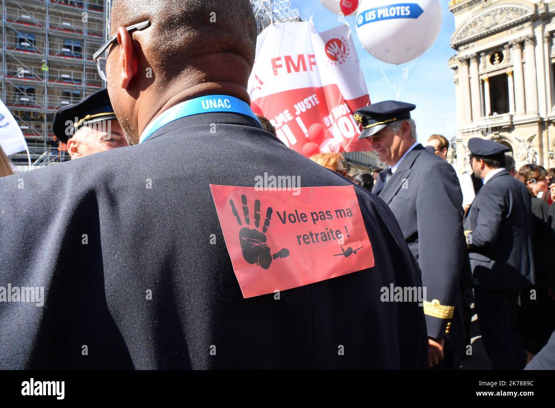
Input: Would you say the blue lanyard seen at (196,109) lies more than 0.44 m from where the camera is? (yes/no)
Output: yes
